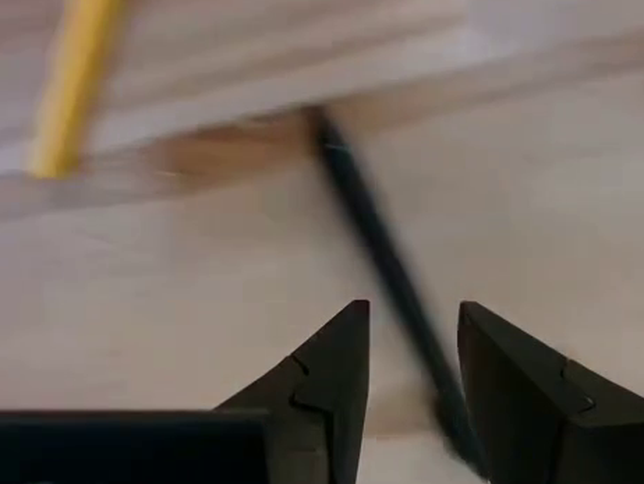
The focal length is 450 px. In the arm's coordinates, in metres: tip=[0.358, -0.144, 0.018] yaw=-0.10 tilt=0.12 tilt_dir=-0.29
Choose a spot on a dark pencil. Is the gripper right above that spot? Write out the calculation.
Dark pencil: pixel (384, 268)
Spot straight below the gripper: (402, 274)
Gap right in the picture ≈ -0.005 m
Gap up in the picture ≈ 0.002 m
Picture right, in the arm's axes = (cos(yaw), sin(yaw)) = (cos(-0.10), sin(-0.10)) = (0.995, -0.100)
Picture up, in the arm's axes = (-sin(yaw), cos(yaw)) = (0.100, 0.995)
Move = gap right × picture right + gap up × picture up = -0.005 × (0.995, -0.100) + 0.002 × (0.100, 0.995) = (-0.005, 0.002) m
Target = tip + move = (0.358, -0.144) + (-0.005, 0.002) = (0.353, -0.142) m
Length of the move = √((-0.005)² + 0.002²) = 0.005 m
Lined up (within 0.02 m)? 0.005 < 0.02, so yes
